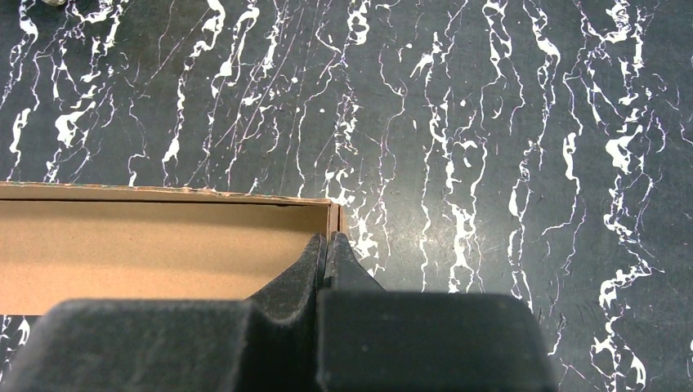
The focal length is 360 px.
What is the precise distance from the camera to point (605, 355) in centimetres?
34.0

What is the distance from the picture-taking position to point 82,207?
18.3 cm

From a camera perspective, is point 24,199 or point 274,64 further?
point 274,64

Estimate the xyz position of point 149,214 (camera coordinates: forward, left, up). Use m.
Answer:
(0.183, 0.103, -0.008)

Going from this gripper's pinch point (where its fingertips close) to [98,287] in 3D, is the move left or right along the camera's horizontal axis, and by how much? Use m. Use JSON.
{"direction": "left", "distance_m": 0.122}

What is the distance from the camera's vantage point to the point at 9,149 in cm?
38.8

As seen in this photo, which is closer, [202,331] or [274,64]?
[202,331]

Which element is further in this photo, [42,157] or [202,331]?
[42,157]

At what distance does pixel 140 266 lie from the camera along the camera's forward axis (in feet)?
0.60

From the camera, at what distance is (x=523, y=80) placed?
15.50 inches

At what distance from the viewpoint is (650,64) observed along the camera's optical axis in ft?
1.29

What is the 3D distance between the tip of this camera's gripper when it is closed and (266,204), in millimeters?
51

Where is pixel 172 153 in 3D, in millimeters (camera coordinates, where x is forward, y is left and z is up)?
(384, 190, 50)

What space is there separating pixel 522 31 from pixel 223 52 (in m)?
0.34

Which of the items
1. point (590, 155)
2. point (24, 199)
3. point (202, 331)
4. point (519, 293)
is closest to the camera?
point (202, 331)

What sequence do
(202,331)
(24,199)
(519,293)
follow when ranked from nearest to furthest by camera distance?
(202,331) < (24,199) < (519,293)

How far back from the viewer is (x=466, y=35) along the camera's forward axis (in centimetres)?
40.5

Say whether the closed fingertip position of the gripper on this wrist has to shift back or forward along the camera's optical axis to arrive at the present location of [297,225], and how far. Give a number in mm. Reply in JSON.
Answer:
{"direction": "forward", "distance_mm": 34}

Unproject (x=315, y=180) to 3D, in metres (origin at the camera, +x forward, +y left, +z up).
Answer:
(0.377, 0.033, 0.021)

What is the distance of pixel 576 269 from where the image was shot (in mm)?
356

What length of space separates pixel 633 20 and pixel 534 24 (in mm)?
113

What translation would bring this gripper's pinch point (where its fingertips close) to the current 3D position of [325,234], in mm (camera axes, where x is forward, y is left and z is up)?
(33, 3, 0)

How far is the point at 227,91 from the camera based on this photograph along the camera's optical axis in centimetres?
39.7

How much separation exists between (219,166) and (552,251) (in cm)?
36.0

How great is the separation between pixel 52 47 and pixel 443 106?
0.46m

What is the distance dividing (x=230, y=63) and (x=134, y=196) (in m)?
0.27

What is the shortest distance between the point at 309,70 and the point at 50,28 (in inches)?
12.35
